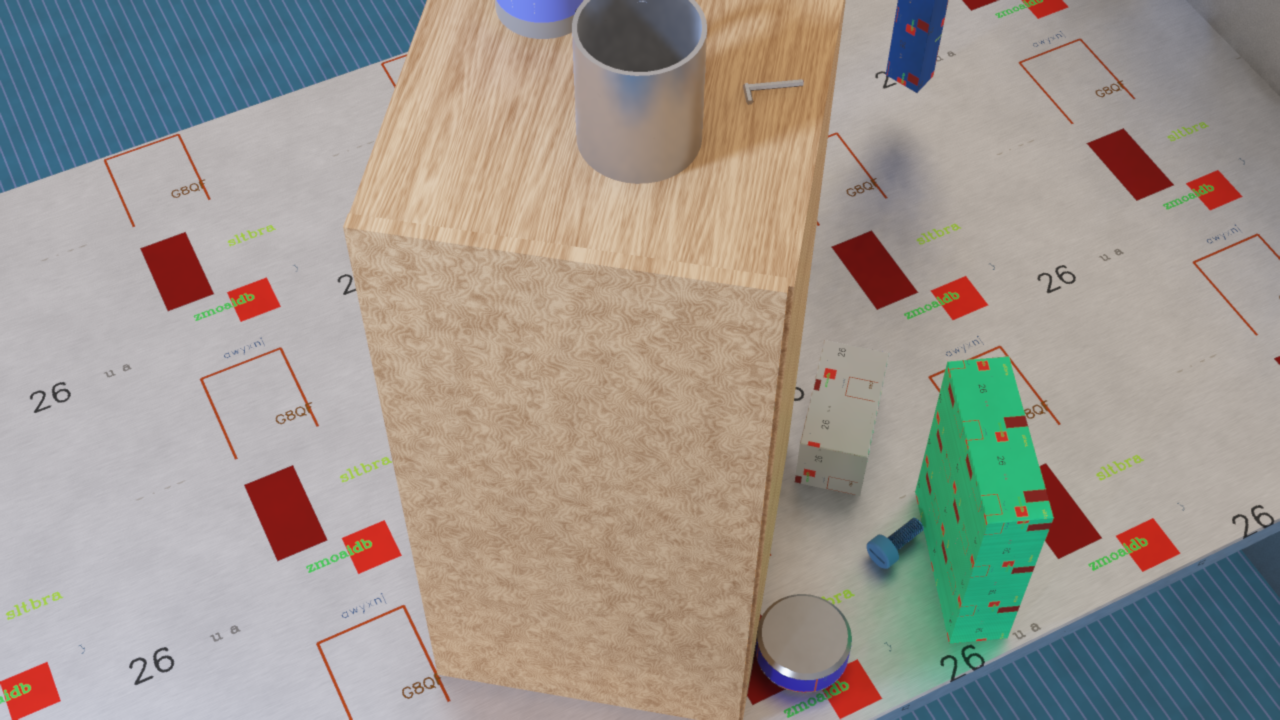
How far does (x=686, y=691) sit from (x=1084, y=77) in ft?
3.012

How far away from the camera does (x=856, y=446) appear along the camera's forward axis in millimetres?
1662

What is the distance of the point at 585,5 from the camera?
1.064m

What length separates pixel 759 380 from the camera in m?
1.137

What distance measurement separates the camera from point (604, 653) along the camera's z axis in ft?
4.936

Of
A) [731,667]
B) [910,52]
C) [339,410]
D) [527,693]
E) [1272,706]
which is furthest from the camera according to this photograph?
[1272,706]

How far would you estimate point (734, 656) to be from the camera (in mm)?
1464

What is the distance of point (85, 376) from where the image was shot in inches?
70.57

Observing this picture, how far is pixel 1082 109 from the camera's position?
2.007m

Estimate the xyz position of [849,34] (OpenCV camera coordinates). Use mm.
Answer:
(245, -380, 2075)

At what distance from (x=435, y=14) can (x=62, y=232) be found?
85.9 cm

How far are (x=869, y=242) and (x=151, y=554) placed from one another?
80.1 cm

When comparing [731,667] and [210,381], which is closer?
[731,667]

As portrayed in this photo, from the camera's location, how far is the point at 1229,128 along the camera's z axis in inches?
78.36

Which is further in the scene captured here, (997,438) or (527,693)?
(527,693)

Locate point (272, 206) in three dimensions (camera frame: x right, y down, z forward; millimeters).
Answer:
(-398, -166, 1922)

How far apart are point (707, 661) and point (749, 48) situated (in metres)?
0.550
